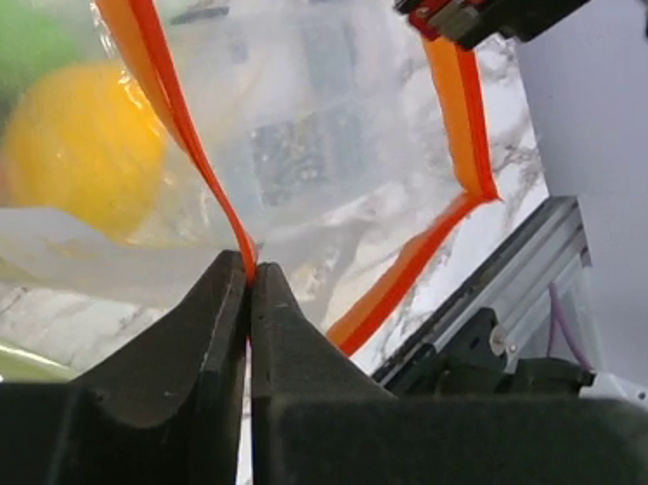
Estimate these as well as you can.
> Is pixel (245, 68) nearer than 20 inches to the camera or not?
yes
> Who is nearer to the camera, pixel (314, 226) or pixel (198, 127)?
pixel (198, 127)
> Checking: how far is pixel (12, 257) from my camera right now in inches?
13.0
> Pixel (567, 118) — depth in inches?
29.5
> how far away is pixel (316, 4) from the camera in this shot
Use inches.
18.6
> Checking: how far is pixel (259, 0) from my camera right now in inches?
17.8
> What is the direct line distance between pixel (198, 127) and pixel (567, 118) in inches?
19.1
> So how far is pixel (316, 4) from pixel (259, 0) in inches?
1.7
